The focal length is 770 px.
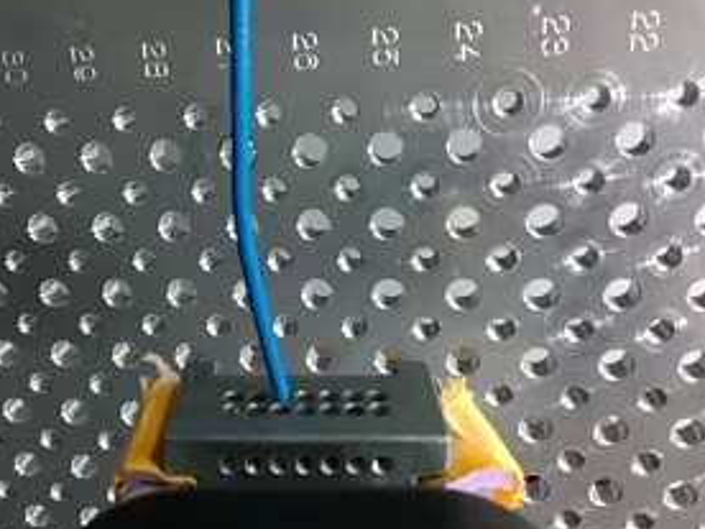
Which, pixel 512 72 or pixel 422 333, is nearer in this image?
pixel 512 72

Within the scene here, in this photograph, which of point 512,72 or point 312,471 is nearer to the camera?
point 312,471

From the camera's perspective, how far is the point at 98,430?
23.8cm

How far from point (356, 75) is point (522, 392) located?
0.098 meters

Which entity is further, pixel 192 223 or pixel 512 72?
pixel 192 223

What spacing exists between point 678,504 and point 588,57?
0.421ft

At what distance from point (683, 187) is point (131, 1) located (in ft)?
0.479

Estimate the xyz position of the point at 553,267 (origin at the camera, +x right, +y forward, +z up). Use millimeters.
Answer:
(52, 207, -1)

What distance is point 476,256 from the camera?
0.683 ft

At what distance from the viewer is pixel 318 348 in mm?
223

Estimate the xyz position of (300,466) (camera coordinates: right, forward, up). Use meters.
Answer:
(-0.007, 0.103, -0.027)

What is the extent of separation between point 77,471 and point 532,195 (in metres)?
0.166

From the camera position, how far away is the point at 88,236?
0.218 m

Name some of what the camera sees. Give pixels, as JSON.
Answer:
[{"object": "blue cable", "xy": [249, 226]}]

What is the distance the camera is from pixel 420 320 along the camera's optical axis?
217 millimetres

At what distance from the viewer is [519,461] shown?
22.5 centimetres

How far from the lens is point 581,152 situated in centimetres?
19.7

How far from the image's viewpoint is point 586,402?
8.57 inches
